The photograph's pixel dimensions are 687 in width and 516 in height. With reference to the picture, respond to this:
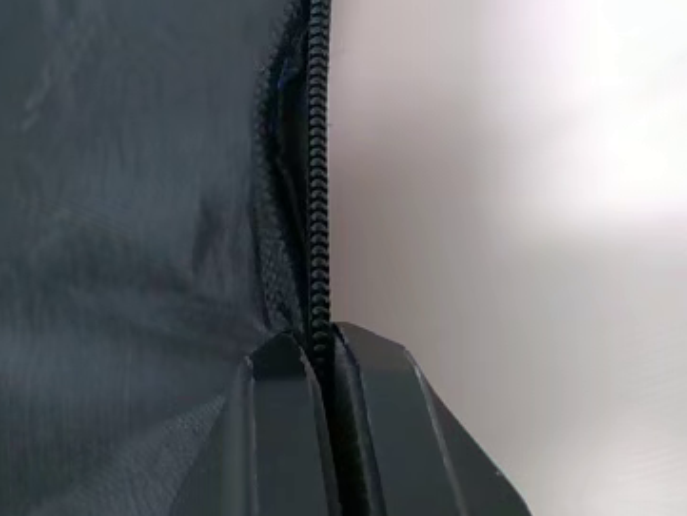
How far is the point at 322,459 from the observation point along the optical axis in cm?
6.8

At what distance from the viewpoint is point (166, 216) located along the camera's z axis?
0.121 metres

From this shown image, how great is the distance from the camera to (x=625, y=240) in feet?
0.481

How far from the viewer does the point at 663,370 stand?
13.7cm

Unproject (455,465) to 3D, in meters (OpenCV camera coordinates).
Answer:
(0.010, 0.019, 0.068)

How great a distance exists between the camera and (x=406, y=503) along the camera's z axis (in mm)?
64

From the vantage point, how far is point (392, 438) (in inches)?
2.73

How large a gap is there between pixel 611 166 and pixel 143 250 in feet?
0.300

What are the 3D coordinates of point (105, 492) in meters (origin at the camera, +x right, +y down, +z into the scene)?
(-0.038, 0.038, 0.114)

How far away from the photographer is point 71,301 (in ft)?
0.427

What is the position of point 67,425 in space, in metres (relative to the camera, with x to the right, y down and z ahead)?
(-0.047, 0.029, 0.123)

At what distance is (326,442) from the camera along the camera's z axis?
2.78 inches

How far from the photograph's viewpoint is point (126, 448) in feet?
0.375

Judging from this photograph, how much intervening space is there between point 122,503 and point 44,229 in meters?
0.058
